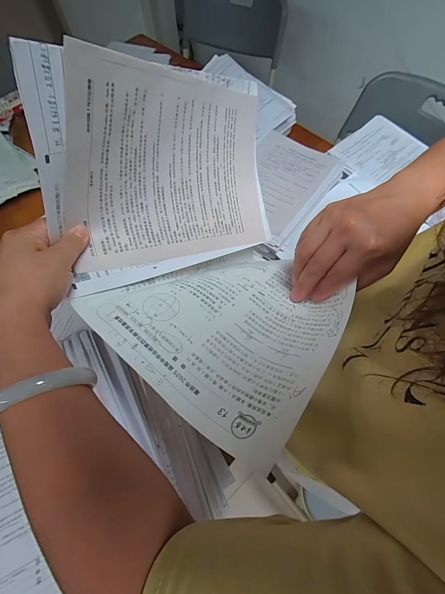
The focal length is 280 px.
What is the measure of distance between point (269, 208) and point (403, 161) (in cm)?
39.6

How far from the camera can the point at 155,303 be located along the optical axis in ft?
0.91

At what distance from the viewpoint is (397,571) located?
3.96 inches

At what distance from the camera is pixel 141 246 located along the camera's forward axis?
31.7cm

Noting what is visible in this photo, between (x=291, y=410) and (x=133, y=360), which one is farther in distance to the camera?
(x=133, y=360)

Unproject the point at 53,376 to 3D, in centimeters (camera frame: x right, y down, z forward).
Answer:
(-11.5, 5.4, 19.3)

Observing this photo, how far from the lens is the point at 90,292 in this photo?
272 mm

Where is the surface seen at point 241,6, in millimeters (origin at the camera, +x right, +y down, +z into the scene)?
(88, -1310, 1264)

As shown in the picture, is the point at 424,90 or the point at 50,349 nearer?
the point at 50,349

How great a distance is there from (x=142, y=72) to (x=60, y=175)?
0.12 meters

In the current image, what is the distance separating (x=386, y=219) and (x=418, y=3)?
1576 mm

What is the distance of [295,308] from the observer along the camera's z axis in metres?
0.30

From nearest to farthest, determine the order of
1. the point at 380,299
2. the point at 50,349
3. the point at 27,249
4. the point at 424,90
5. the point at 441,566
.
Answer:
1. the point at 441,566
2. the point at 50,349
3. the point at 27,249
4. the point at 380,299
5. the point at 424,90

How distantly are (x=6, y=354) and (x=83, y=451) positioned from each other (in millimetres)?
81

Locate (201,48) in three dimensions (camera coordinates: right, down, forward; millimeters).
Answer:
(-100, -1175, 1328)

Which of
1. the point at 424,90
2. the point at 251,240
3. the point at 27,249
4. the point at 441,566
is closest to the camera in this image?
the point at 441,566

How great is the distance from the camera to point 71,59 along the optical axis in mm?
193

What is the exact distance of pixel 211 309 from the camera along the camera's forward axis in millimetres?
283

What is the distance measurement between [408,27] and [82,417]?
185.1 centimetres

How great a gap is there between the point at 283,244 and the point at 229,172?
243 millimetres

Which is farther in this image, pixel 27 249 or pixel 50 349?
pixel 27 249

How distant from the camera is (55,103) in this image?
20.0 cm

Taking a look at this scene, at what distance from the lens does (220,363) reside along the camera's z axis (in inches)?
9.91
